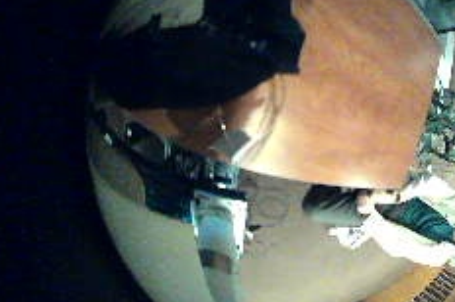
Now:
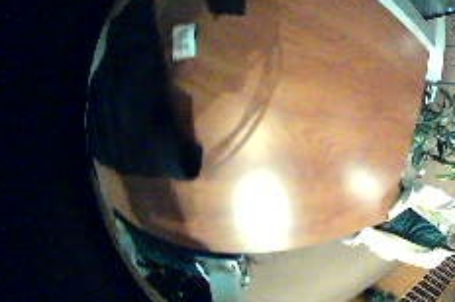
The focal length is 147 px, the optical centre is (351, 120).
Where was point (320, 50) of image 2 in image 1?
[376, 17]
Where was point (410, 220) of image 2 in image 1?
[418, 211]
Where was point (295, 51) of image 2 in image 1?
[363, 13]
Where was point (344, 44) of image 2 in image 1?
[389, 20]
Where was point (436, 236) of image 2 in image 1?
[444, 228]
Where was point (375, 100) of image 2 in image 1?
[405, 64]
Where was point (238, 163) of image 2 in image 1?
[311, 67]
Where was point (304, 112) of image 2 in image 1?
[363, 50]
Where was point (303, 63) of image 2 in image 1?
[366, 21]
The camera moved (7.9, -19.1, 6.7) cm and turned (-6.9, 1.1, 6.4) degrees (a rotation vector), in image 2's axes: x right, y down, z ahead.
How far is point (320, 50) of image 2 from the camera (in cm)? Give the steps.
Same point in image 1: (376, 17)
Lens distortion: too large to triangulate
Estimated depth ~ 23.1 cm
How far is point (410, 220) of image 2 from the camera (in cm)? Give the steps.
Same point in image 1: (418, 211)
Lens distortion: too large to triangulate
Estimated depth ~ 71.1 cm
